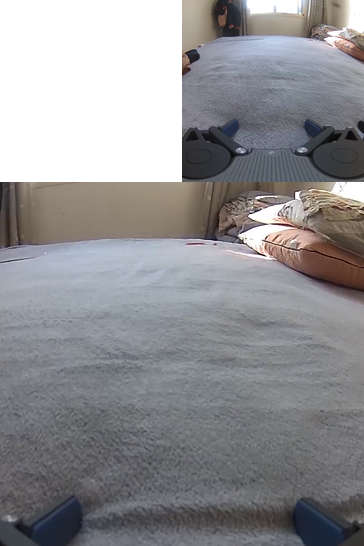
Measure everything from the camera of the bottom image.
- Taking 0.2 m as the threshold, is the spot at <133, 365> beyond it from the camera?
= yep
- which one is more distant the spot at <330, 373> or the spot at <216, 511>
= spot at <330, 373>
- From the camera, how far is the spot at <172, 468>, in m? Just the number.
= 0.157
- Depth of the spot at <280, 200> from the viewer, in m? Just the number.
= 1.689
- distance camera the spot at <114, 330>
Report lengths in m. Just the number.
= 0.331
